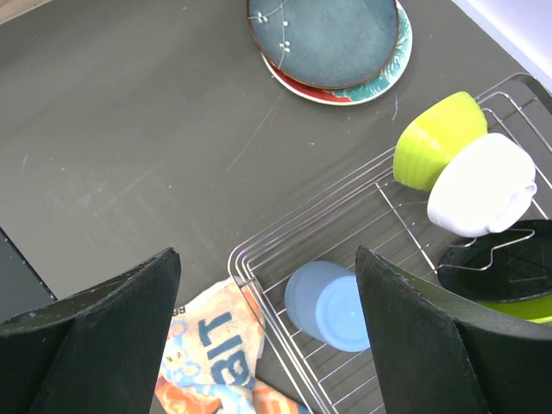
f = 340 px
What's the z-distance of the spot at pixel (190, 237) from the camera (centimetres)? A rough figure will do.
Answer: 43 cm.
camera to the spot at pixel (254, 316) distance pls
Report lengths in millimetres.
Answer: 368 mm.
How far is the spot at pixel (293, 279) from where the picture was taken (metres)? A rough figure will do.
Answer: 0.38 m.
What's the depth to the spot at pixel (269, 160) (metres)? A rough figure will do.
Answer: 0.45 m.
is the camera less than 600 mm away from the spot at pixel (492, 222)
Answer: Yep.
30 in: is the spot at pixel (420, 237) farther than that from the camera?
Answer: Nope.
